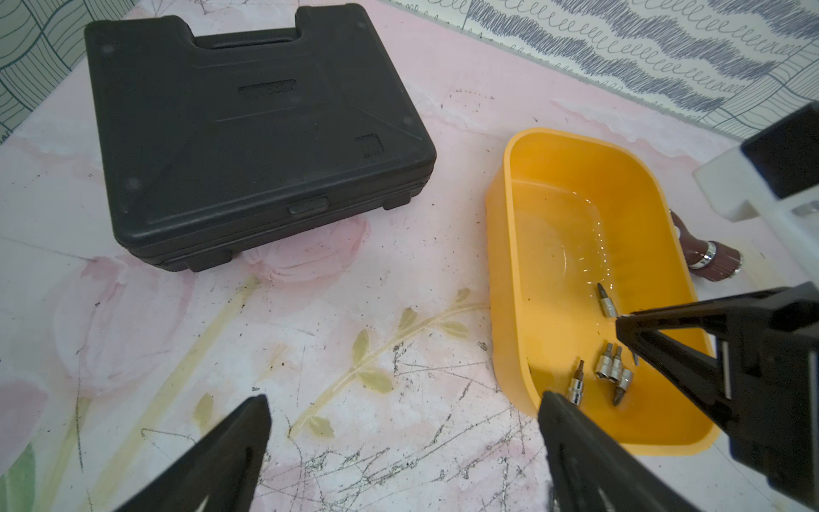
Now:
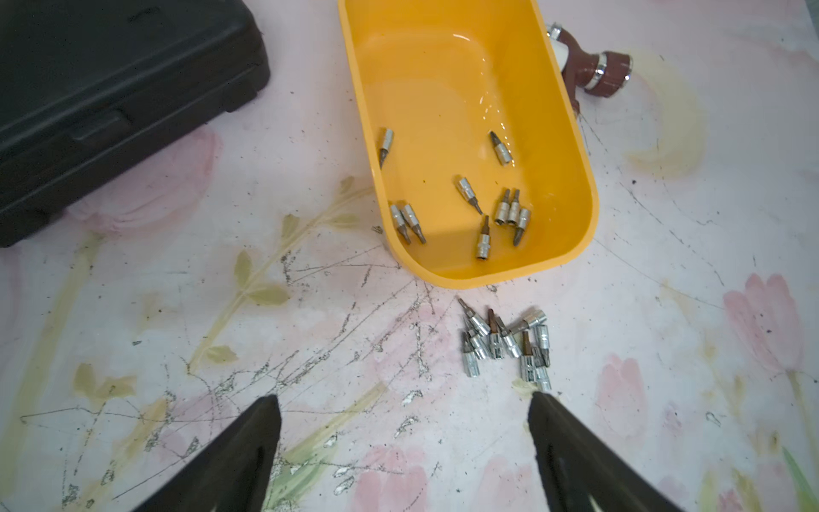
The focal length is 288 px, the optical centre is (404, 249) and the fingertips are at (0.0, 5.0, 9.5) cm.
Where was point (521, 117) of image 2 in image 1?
[630, 278]
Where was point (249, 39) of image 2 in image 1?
[429, 168]
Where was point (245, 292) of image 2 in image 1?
[356, 370]
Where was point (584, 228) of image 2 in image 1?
[705, 429]
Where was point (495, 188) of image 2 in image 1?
[597, 338]
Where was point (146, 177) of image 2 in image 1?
[307, 242]
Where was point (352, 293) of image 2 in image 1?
[450, 404]
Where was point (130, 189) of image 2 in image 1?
[292, 248]
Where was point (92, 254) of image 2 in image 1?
[247, 294]
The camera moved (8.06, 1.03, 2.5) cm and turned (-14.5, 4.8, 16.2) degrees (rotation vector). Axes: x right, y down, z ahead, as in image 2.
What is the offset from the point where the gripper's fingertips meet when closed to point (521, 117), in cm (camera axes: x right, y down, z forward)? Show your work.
Same point in image 1: (630, 278)
Lens distortion: small
With the camera's turn undone = (630, 278) rotated by (14.5, -4.8, -16.2) degrees = (589, 146)
Disparity in x = 589 − 521 = 68 px
Pixels from centre = 589 − 404 = 185 px
Depth = (focal length × move right − pixels from centre × move ahead) / disparity = (288 × 8.06 − 185 × 2.5) / 68 = (2321.28 − 462.5) / 68 = 1858.78 / 68 = 27.3 cm
Right of the camera ≈ 11.2 cm
Down from the camera ≈ -11.7 cm
Offset = (right, down, depth) − fingertips = (11.2, -11.7, 27.3) − (0.0, 5.0, 9.5) = (11.2, -16.7, 17.8) cm
Would the fingertips close on that exact spot? no
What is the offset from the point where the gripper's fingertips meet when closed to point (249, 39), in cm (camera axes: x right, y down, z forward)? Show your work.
Same point in image 1: (429, 168)
Lens distortion: small
With the camera's turn undone = (429, 168) rotated by (14.5, -4.8, -16.2) degrees = (369, 82)
Disparity in x = 369 − 249 = 120 px
Pixels from centre = 369 − 404 = -35 px
Depth = (focal length × move right − pixels from centre × move ahead) / disparity = (288 × 8.06 − (-35) × 2.5) / 120 = (2321.28 − (-87.5)) / 120 = 2408.78 / 120 = 20.1 cm
Right of the camera ≈ -10.8 cm
Down from the camera ≈ -13.7 cm
Offset = (right, down, depth) − fingertips = (-10.8, -13.7, 20.1) − (0.0, 5.0, 9.5) = (-10.8, -18.7, 10.6) cm
Would the fingertips close on that exact spot? no
